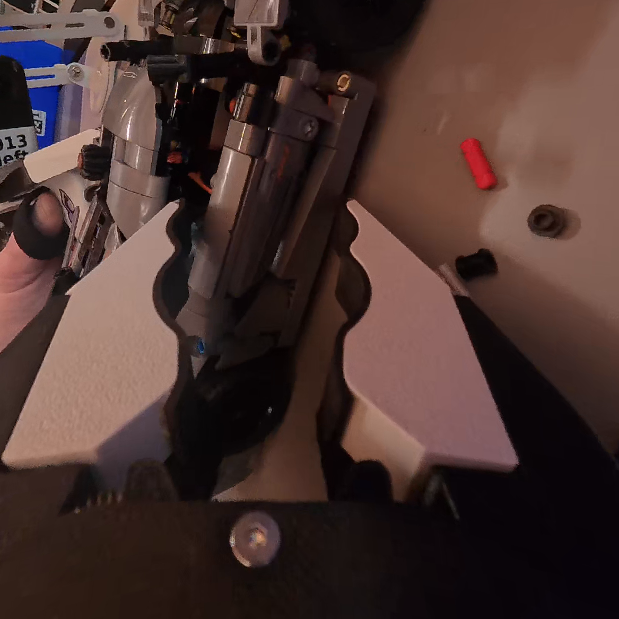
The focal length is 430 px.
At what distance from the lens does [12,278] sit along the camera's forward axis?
25.8cm

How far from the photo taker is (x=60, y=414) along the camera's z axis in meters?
0.066

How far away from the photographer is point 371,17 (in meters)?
0.122

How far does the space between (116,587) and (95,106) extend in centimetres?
48.2

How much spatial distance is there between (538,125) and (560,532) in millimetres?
93

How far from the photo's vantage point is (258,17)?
106mm

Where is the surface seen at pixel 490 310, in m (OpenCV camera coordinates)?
(0.048, -0.002, 0.125)

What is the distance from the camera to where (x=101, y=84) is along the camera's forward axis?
393 millimetres

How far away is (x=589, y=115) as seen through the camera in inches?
4.06

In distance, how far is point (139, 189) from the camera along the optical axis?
138 millimetres

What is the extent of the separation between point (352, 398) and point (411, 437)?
0.010 m

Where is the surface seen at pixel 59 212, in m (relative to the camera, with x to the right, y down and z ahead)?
(-0.144, -0.056, 0.222)

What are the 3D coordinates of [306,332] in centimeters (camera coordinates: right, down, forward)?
(-0.3, 0.7, 18.1)

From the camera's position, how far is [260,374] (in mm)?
166

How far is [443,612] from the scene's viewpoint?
51 millimetres
